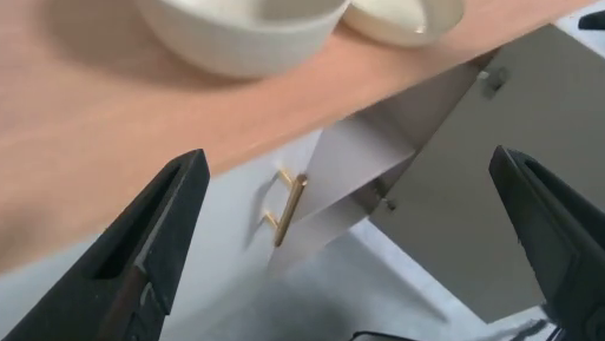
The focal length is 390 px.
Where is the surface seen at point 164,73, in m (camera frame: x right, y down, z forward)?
(-0.087, -0.061, 0.249)

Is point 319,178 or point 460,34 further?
point 319,178

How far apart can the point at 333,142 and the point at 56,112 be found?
55.7cm

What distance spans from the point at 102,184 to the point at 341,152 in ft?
1.848

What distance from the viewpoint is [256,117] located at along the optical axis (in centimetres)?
24.5

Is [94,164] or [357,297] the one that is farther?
[357,297]

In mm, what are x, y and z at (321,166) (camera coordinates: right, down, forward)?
(35, -6, 699)

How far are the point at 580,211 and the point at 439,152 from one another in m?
0.687

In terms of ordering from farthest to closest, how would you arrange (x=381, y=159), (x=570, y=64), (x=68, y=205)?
(x=381, y=159)
(x=570, y=64)
(x=68, y=205)

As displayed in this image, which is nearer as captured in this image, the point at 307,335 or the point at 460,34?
the point at 460,34

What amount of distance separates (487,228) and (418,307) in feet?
1.273

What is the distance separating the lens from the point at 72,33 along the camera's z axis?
25.1 centimetres

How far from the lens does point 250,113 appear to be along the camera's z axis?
246mm

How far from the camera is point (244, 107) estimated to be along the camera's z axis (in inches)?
9.73

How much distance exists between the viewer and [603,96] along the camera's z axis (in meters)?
0.505

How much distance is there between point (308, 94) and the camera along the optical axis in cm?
26.8

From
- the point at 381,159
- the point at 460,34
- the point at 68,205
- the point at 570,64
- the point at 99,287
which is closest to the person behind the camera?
the point at 99,287

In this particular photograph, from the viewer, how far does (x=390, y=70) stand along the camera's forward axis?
0.308 metres

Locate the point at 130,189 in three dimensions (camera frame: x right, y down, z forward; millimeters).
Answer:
(-86, 10, 198)

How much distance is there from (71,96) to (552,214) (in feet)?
0.779

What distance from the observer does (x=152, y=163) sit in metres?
0.209

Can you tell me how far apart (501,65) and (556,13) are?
12.0cm

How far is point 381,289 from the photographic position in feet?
3.404
